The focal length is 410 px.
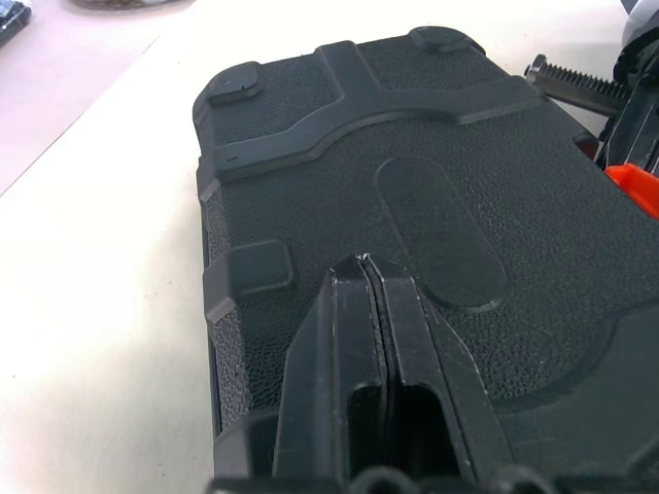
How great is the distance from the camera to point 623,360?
86 millimetres

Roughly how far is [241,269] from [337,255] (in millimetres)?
26

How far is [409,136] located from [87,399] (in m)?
0.160

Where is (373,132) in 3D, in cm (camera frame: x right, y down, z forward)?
(1.5, -3.9, 13.8)

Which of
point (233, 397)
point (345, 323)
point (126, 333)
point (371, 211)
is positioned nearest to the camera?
point (345, 323)

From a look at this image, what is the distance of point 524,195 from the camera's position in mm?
119

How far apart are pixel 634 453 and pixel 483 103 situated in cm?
11.2

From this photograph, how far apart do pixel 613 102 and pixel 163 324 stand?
0.215m

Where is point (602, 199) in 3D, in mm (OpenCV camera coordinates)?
(77, -14, 114)

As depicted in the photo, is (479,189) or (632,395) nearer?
(632,395)

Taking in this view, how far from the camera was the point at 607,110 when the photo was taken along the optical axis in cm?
17.1

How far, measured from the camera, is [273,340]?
3.90 inches

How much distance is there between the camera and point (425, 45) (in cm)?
17.1

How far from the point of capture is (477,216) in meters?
0.115

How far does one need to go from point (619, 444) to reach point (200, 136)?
0.156m

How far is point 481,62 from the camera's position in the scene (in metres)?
0.165

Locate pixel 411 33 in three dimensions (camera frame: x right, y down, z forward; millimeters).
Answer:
(36, -95, 179)

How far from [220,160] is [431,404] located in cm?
10.8

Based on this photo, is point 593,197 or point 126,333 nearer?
point 593,197

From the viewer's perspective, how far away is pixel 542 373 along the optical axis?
8.6 centimetres

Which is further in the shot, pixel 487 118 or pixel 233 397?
pixel 487 118

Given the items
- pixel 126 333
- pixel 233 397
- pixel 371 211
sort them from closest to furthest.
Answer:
pixel 233 397 < pixel 371 211 < pixel 126 333

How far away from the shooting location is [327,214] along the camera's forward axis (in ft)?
0.389
